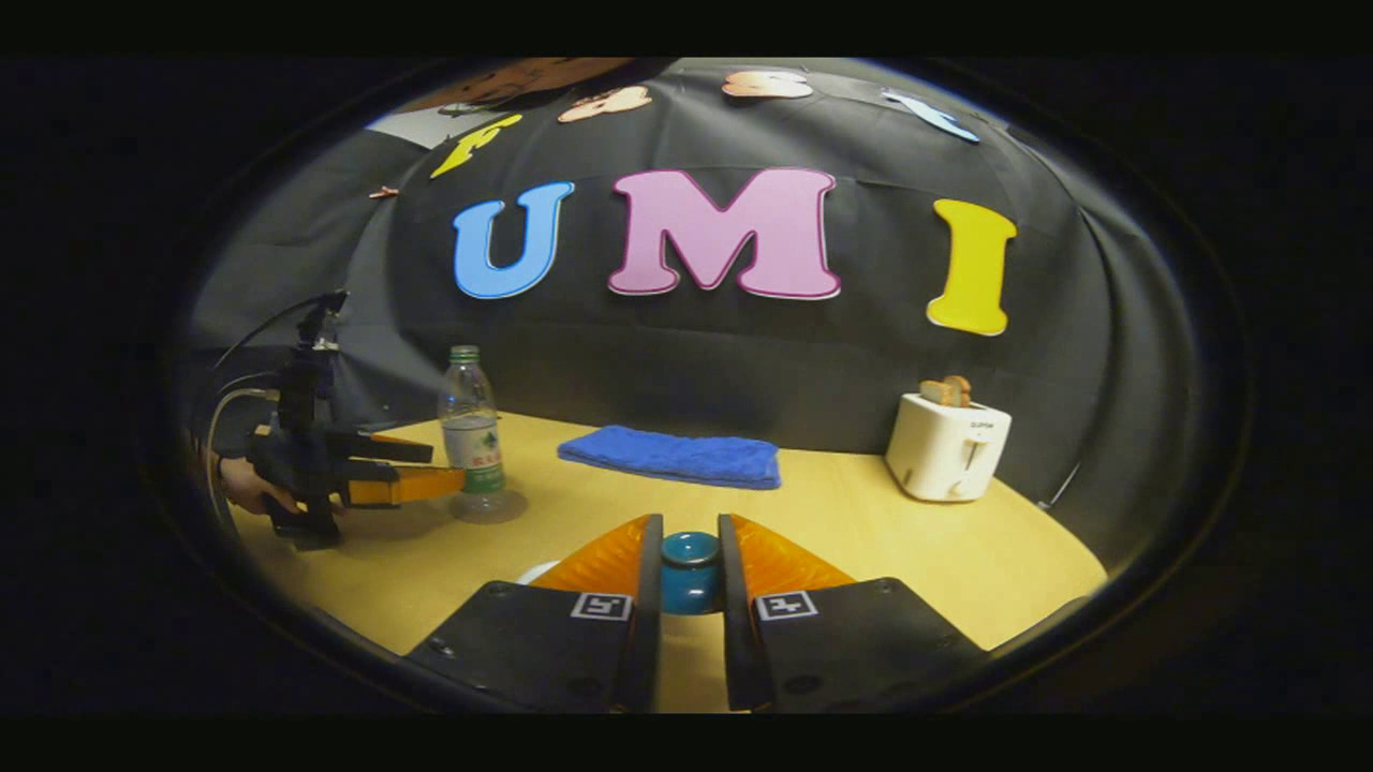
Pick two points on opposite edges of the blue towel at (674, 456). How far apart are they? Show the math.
Real span: about 35.8 cm
Edges: (561, 445), (777, 466)
Span in pixels = sqrt((777 - 561)^2 + (466 - 445)^2) = 217 px
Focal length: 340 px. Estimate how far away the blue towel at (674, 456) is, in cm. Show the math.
Depth = focal length * real span / span in pixels = 340 * 35.8 / 217 = 56.1 cm
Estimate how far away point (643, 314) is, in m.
0.622
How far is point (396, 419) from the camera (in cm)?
71.8
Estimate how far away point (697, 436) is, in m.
0.680
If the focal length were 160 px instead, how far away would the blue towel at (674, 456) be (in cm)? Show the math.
Depth = focal length * real span / span in pixels = 160 * 35.8 / 217 = 26.4 cm
